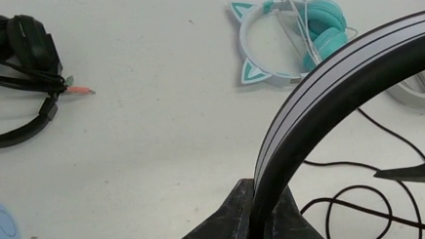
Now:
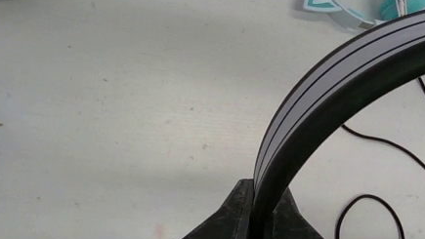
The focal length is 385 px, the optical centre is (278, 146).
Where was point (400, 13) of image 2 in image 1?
[316, 63]
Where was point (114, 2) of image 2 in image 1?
[100, 124]
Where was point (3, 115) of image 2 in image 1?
[36, 230]
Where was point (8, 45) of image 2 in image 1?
[29, 177]
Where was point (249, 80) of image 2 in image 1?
[217, 149]
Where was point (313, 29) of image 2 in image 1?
[256, 97]
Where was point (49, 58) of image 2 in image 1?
[61, 178]
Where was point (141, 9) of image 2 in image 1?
[120, 122]
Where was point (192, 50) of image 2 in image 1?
[167, 140]
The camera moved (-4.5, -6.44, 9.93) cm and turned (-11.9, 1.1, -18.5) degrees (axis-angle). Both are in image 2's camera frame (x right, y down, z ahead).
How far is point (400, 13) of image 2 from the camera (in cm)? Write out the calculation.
Same point in image 1: (316, 63)
Lens distortion: small
Corrected for the turn = (316, 63) rotated by (11.9, -1.1, 18.5) degrees = (350, -7)
Parallax in x = 350 - 400 = -50 px
Pixels from centre = 350 - 278 = 72 px
Depth = (focal length · move right - pixels from centre · move ahead) / parallax = (385 · (-4.5) - 72 · 9.93) / (-50) = (-1732.5 - 714.96) / (-50) = -2447.46 / (-50) = 48.9 cm
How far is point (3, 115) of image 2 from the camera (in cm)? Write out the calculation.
Same point in image 1: (36, 230)
Lens distortion: too large to triangulate
Depth ≈ 36.5 cm
